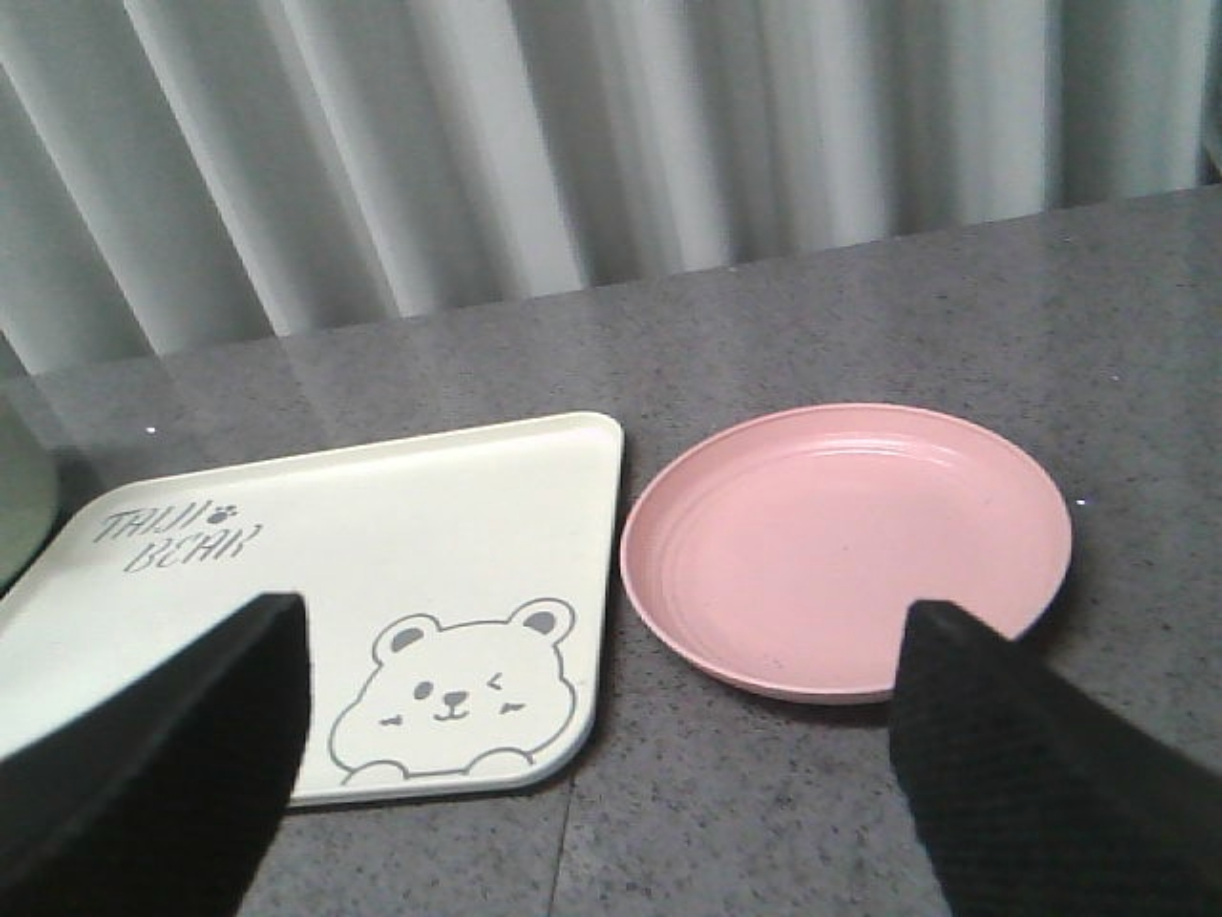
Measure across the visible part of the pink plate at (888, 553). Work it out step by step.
Real span ≈ 18.9 cm
Edge pixels: (621, 553), (1068, 553)
Span in pixels = 1068 - 621 = 447 px
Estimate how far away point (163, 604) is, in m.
0.536
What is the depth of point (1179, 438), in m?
0.468
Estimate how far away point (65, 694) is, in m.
0.489
